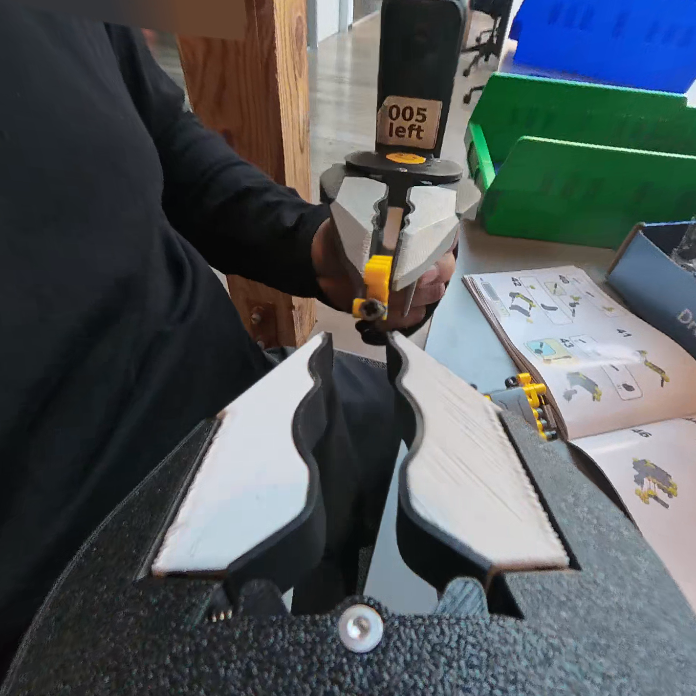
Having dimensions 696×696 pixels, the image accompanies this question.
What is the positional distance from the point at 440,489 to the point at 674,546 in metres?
0.233

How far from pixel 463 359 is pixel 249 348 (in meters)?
0.168

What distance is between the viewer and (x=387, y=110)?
25.6cm

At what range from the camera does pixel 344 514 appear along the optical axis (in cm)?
25.1

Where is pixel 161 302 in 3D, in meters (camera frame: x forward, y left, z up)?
(0.227, 0.103, 0.024)

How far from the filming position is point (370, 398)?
1.302ft

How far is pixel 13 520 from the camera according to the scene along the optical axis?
14.9 centimetres

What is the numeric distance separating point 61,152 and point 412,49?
18.5cm

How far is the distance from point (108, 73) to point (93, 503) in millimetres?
224

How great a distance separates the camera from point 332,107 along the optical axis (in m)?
2.806

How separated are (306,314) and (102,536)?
1154 mm

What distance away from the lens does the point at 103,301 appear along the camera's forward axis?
0.191 meters

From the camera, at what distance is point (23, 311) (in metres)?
0.160

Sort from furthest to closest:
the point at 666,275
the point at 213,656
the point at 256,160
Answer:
the point at 256,160
the point at 666,275
the point at 213,656

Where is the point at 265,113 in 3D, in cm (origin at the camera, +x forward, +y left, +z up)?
(76.2, 14.7, 42.5)

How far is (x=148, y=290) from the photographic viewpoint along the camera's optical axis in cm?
22.1

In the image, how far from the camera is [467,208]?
0.669 feet

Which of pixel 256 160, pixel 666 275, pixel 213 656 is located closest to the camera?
pixel 213 656

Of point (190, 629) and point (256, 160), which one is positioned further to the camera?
point (256, 160)

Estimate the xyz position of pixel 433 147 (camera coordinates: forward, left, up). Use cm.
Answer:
(27.1, -5.8, 13.2)

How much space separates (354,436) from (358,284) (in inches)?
9.17
